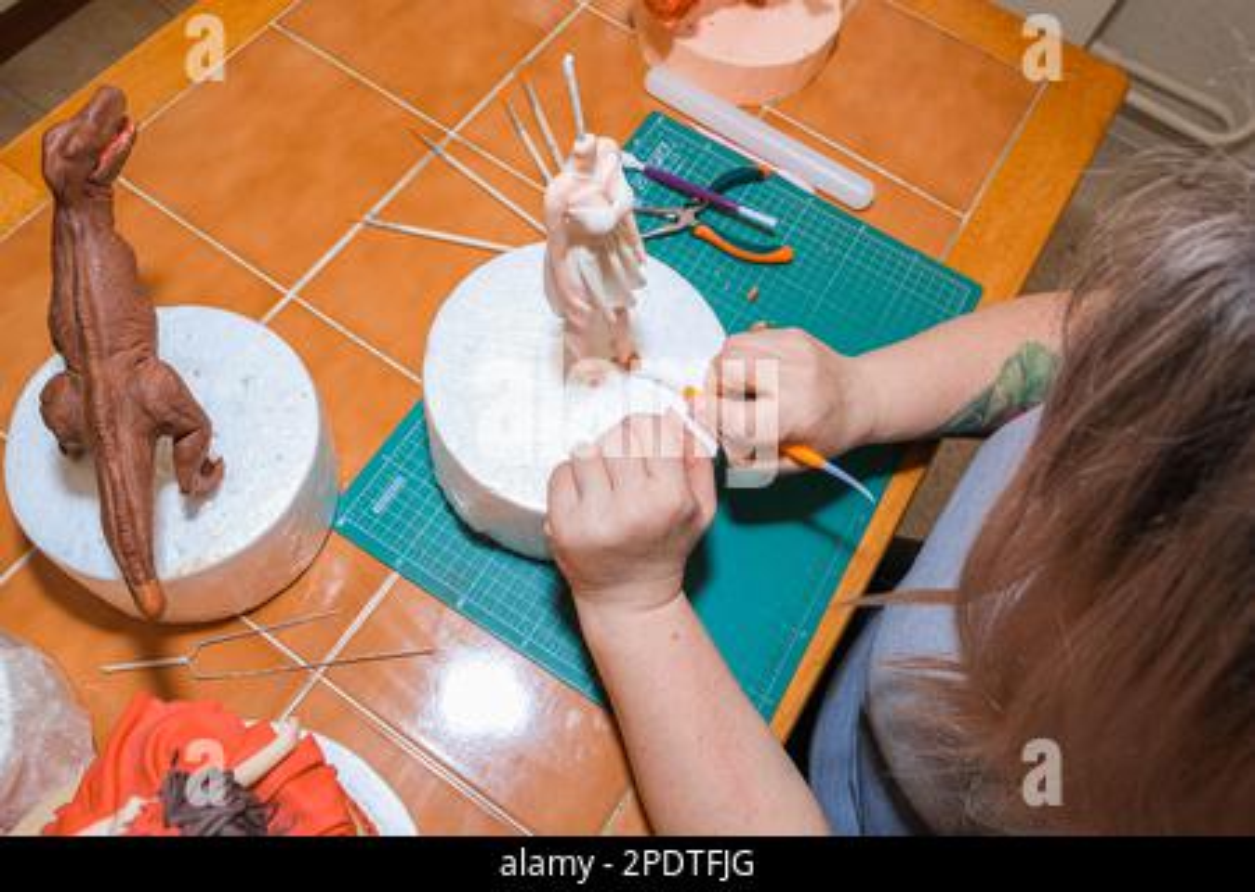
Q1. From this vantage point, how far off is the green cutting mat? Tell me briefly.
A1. Depth: 0.984 meters.

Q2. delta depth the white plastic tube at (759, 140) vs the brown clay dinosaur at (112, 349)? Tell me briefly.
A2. 0.298 meters behind.

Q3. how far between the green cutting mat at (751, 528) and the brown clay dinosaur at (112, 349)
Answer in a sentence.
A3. The distance is about 0.426 meters.

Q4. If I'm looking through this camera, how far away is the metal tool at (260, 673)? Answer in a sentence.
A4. The camera is 0.909 meters from the metal tool at (260, 673).

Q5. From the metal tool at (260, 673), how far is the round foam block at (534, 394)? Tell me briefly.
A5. ~0.247 meters

